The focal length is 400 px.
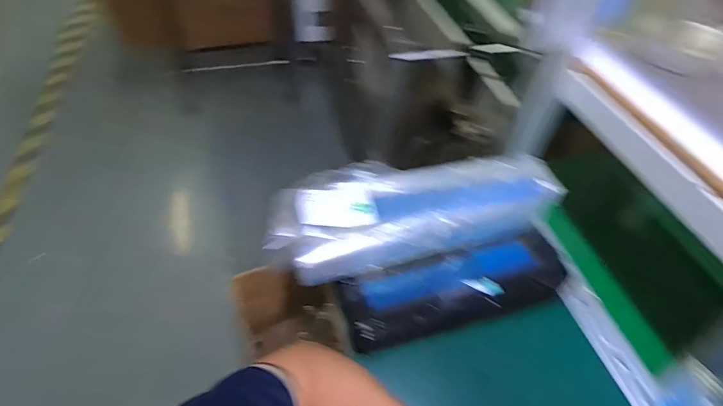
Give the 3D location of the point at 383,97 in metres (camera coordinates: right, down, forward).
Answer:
(0.066, -0.317, 1.202)

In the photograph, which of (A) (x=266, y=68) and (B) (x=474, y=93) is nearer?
(B) (x=474, y=93)

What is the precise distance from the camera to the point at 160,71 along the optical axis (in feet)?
5.278

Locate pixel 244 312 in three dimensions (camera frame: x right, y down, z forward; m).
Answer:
(-0.321, 0.301, 1.103)

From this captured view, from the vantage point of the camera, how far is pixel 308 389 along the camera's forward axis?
392mm

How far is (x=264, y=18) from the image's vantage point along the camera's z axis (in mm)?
1779

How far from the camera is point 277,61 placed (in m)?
1.921

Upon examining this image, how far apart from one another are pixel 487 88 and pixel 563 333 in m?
0.447

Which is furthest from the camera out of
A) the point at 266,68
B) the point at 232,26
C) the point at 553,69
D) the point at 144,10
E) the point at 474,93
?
the point at 266,68

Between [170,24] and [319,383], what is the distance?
1551mm

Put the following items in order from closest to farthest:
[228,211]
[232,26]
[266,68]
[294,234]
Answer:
[294,234] → [232,26] → [266,68] → [228,211]

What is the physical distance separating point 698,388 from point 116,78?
1863mm

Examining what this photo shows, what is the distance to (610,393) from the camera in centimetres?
47.4

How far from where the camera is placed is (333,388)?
0.391 m

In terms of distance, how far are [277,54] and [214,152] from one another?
0.587 m

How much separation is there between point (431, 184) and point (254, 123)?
1.752 meters

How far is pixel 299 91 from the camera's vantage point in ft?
6.805

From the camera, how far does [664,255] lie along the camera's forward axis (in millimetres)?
748

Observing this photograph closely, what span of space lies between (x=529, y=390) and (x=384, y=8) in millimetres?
957

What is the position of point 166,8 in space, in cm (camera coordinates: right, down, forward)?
(-71.7, -71.7, 147.9)

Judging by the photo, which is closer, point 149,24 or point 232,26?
point 149,24

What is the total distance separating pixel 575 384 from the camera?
0.507 meters

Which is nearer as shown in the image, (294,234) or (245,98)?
(294,234)
